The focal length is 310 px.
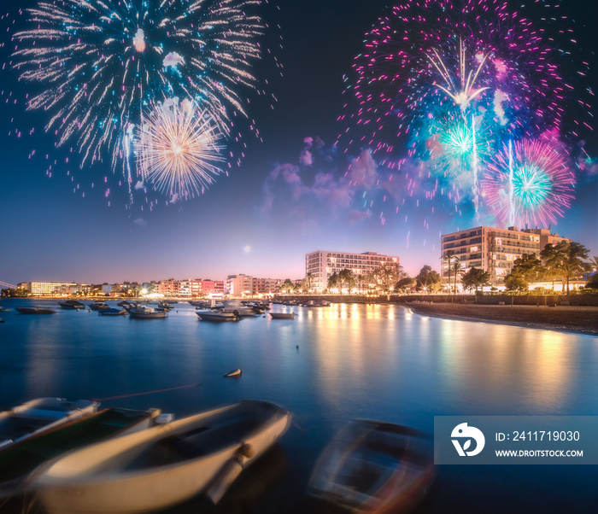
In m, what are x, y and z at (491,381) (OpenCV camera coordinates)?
(9.00, 5.81, 14.52)

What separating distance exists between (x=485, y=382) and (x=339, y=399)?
23.9ft

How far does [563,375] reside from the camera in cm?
1550

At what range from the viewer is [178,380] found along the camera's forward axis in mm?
14969

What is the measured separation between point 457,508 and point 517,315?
53.1 metres

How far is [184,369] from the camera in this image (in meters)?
17.5

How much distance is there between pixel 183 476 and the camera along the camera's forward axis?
16.6 feet

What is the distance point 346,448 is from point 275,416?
1779 millimetres

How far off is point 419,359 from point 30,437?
1952 centimetres

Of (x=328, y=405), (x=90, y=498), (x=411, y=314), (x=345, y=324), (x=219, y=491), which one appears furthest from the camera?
(x=411, y=314)

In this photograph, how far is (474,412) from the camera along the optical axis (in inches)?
420

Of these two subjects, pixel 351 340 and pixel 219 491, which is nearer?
pixel 219 491

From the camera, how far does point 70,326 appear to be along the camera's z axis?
135 ft

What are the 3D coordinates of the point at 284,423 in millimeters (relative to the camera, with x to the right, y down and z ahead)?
(-344, 4055, 7586)

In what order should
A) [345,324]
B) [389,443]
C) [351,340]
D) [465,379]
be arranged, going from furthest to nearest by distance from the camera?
[345,324], [351,340], [465,379], [389,443]

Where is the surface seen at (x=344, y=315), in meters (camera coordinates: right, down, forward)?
(9.43, 12.07, 64.12)

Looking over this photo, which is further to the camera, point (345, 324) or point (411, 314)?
point (411, 314)

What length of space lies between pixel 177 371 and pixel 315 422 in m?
10.2

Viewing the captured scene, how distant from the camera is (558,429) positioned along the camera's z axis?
9328 mm

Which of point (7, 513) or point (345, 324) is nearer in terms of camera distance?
point (7, 513)

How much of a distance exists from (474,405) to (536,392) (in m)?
3.54

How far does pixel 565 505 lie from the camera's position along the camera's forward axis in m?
5.78

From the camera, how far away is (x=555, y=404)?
11461 millimetres
